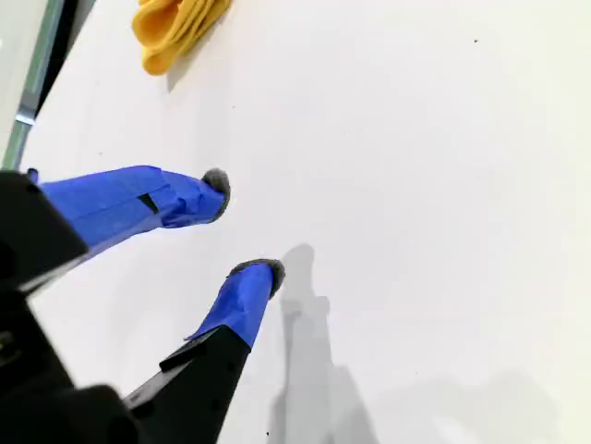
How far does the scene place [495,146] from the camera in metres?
0.12

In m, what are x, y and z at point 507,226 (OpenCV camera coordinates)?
(0.057, 0.001, 0.115)

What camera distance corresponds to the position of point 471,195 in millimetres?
122

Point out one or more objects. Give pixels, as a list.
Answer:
- towel (176, 28)

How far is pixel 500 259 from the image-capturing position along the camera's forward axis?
114 mm

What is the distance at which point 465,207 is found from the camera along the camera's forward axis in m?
0.12

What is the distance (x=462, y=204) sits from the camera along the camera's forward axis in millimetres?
123

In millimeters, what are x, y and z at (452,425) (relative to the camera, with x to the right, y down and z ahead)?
(43, 56, 116)

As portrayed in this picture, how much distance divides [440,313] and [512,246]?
28 mm

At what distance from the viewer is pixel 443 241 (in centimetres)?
12.6

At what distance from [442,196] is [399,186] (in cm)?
1.5

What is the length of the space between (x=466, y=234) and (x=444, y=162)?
24 millimetres

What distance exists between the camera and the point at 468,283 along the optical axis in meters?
0.12

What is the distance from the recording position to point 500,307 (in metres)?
0.11
